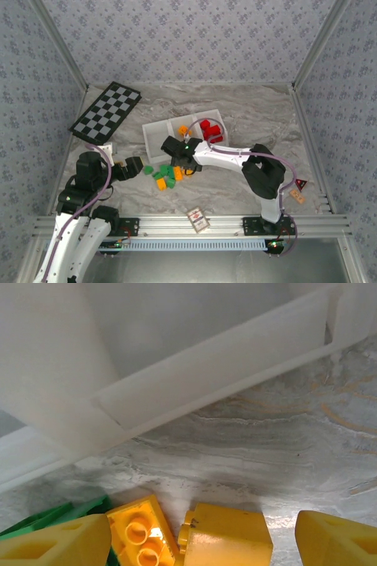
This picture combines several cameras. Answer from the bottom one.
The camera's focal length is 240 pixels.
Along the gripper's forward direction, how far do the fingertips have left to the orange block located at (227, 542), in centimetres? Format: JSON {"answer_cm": 0.7}
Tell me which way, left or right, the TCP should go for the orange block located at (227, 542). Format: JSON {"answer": "right"}
